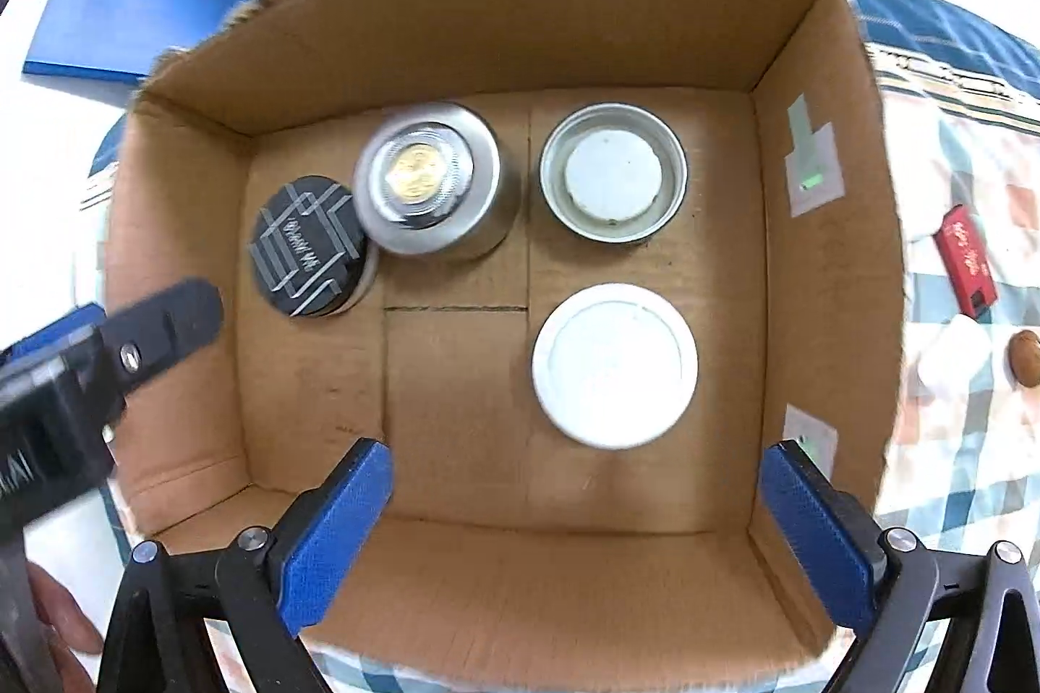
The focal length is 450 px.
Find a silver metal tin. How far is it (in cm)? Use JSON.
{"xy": [433, 181], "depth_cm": 16.4}
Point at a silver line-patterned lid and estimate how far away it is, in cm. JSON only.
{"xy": [308, 247], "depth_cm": 19.2}
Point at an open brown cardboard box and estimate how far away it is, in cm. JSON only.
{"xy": [505, 582], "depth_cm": 17.4}
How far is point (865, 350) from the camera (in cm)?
12.3
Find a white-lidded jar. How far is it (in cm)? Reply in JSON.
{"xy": [615, 367], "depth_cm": 17.3}
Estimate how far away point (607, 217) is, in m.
0.184
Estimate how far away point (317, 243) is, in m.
0.192
